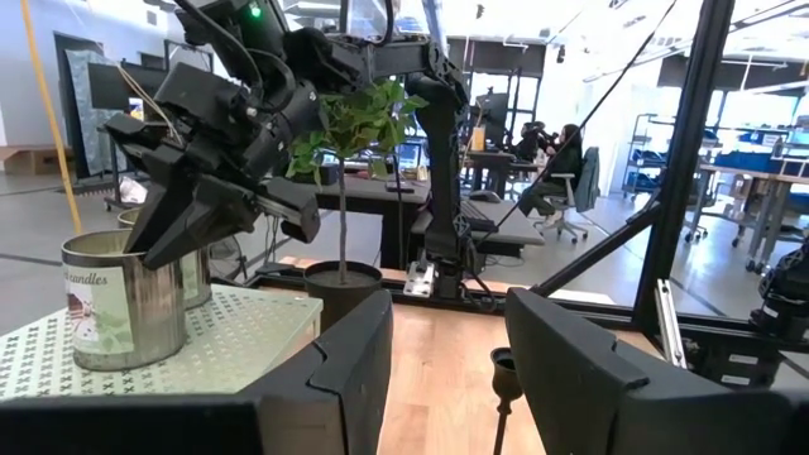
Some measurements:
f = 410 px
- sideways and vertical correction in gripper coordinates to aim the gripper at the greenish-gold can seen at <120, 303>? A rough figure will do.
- left by 22 centimetres, then down by 10 centimetres
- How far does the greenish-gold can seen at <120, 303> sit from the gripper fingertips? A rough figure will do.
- 29 centimetres
